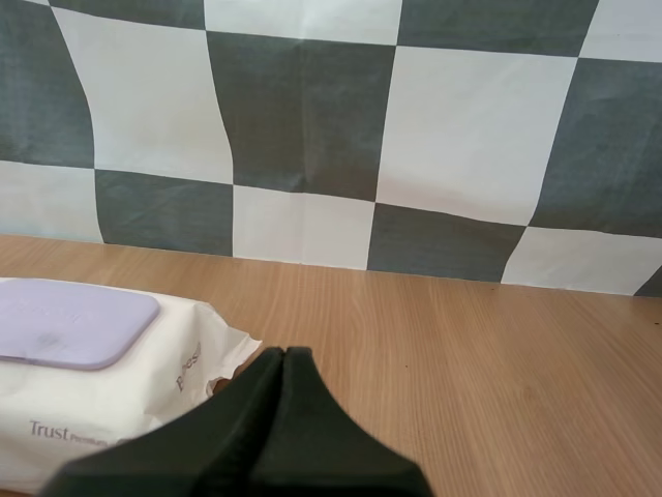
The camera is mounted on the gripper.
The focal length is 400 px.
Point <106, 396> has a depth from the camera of 19.8 cm.
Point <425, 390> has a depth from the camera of 31.0 cm.
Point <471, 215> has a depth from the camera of 41.3 cm.
